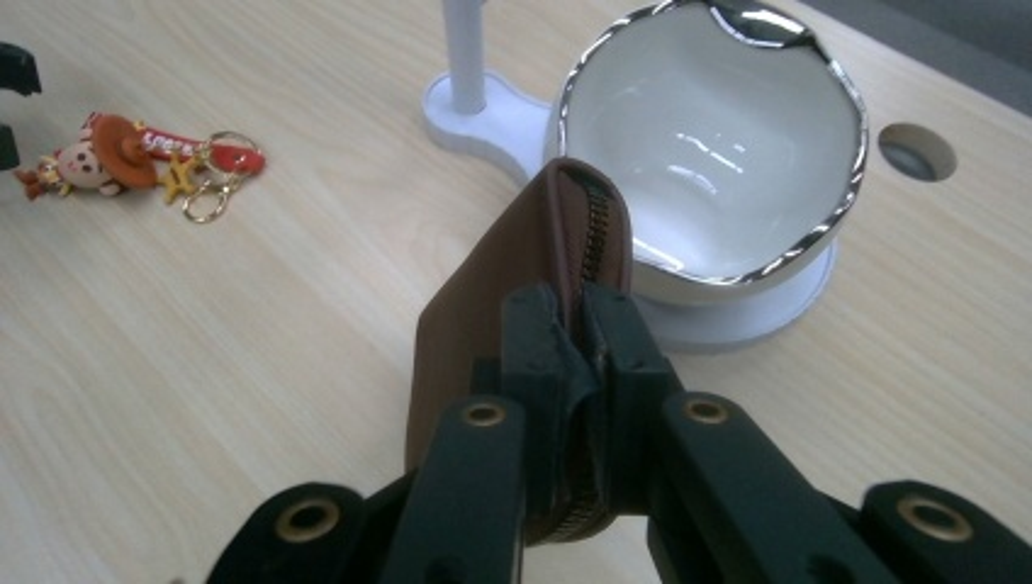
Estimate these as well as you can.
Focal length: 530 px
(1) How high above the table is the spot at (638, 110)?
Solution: 0.062 metres
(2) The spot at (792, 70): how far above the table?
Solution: 0.100 metres
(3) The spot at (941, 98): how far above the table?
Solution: 0.000 metres
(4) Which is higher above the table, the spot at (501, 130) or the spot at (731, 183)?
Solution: the spot at (731, 183)
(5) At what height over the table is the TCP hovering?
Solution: 0.151 metres
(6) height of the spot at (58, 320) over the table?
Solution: 0.000 metres
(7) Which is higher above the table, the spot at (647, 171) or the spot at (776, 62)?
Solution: the spot at (776, 62)
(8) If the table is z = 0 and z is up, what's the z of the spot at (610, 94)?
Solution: 0.074 metres
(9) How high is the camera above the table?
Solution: 0.254 metres
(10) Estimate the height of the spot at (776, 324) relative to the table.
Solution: 0.015 metres
